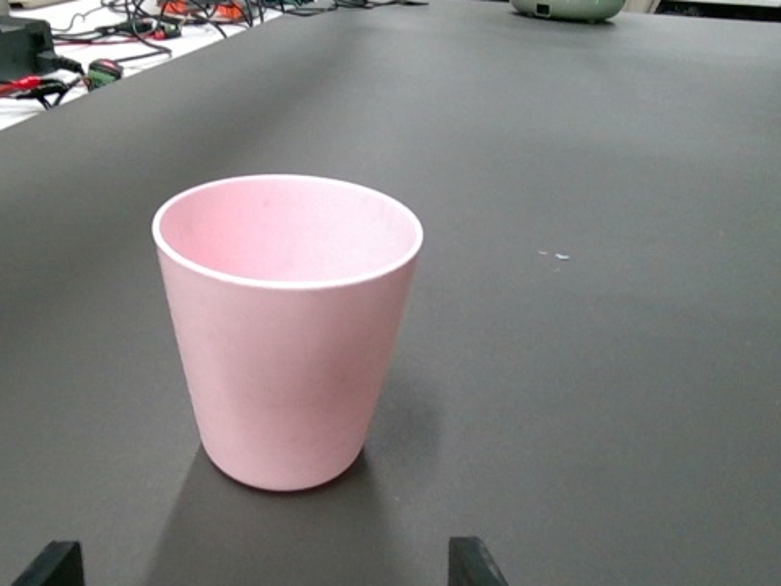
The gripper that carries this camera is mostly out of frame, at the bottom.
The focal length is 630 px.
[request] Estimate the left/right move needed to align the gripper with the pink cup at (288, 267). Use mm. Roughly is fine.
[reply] Right: 3 mm
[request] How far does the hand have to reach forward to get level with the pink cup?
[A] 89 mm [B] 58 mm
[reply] B
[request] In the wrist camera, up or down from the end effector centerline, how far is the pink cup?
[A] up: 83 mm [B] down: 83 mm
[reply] A
